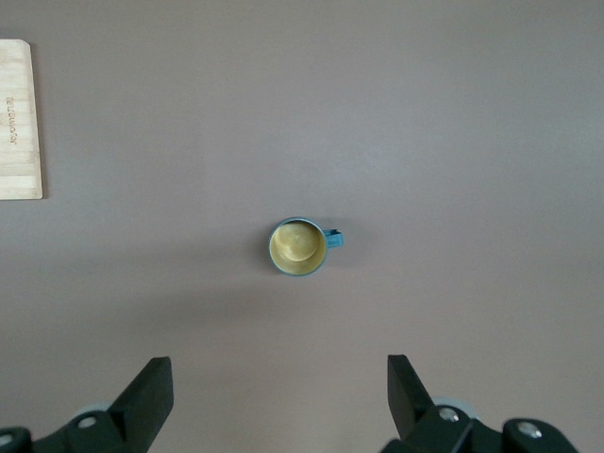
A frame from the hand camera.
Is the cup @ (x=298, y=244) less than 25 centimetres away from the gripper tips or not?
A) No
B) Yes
A
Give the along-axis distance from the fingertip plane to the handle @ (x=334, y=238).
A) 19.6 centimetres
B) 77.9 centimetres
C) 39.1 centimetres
C
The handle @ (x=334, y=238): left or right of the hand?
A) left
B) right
B
